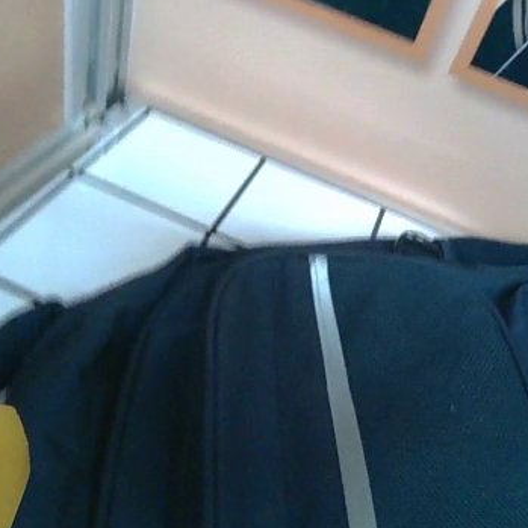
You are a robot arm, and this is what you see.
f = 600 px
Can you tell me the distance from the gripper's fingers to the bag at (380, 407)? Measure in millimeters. 162 millimeters
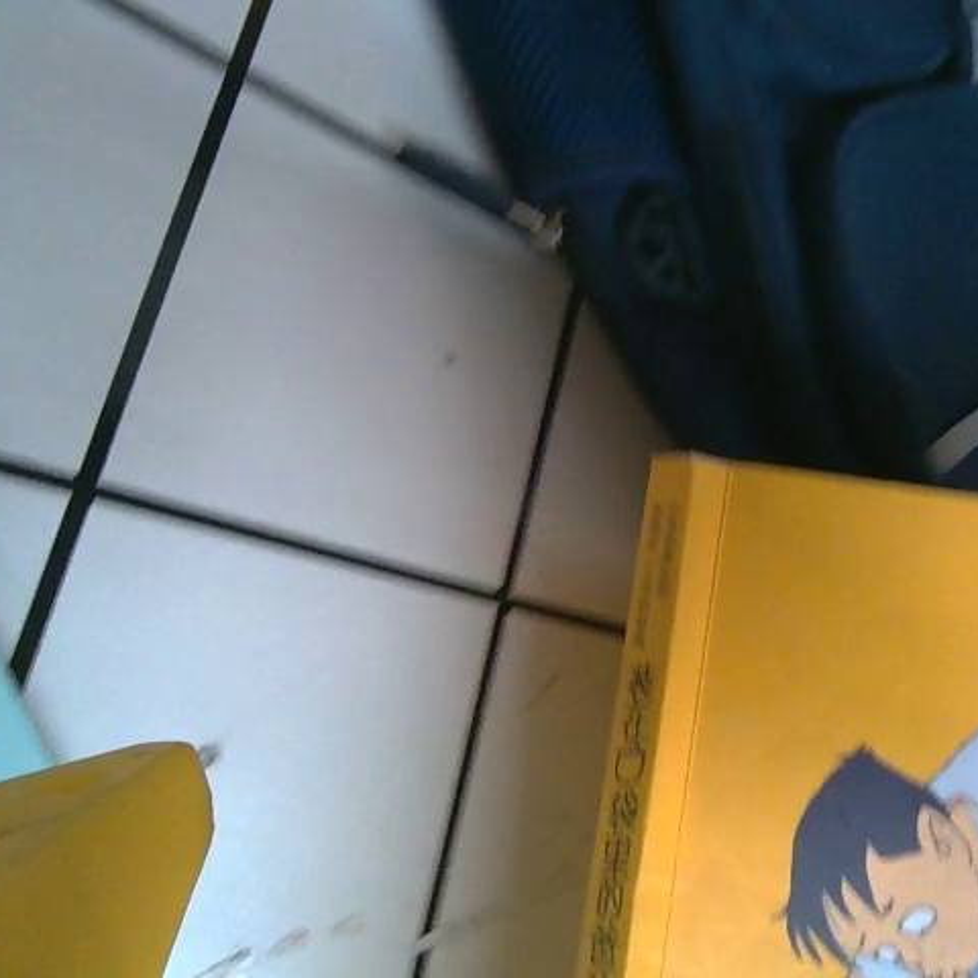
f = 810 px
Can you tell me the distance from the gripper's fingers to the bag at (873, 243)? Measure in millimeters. 184 millimeters
